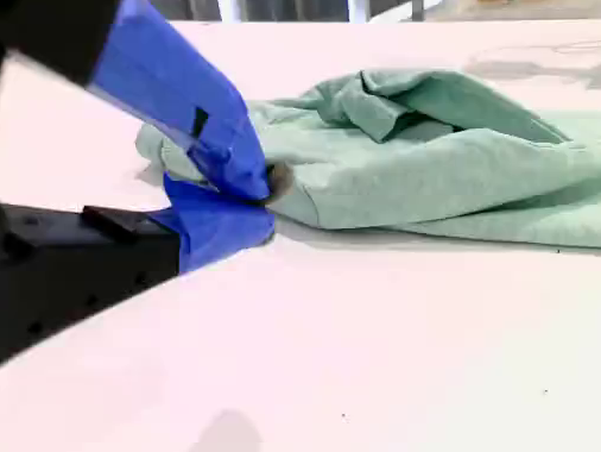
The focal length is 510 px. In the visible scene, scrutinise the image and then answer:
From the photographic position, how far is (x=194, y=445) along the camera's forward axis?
0.15 m

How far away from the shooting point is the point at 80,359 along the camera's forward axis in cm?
18.9

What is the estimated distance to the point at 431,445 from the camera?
139 mm

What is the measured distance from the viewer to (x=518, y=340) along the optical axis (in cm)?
17.1

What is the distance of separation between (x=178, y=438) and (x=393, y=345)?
75mm

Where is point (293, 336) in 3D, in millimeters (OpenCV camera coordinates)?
(-2, 44, 186)

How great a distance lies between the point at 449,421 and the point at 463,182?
119 mm

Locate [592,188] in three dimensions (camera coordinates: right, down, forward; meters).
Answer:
(0.136, -0.019, 0.237)

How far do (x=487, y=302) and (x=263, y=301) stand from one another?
0.09 m

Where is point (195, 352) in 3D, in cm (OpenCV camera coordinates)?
(-3.7, 5.0, 18.5)

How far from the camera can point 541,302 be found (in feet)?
0.61

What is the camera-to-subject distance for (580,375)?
155 mm

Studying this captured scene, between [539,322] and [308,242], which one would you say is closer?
[539,322]

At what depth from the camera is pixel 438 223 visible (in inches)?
9.27

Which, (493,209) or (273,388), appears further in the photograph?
(493,209)

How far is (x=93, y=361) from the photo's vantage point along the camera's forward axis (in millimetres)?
188

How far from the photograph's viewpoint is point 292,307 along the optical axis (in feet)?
0.66

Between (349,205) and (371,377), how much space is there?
0.316 feet

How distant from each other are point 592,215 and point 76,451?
21.8 cm

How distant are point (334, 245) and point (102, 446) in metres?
0.13
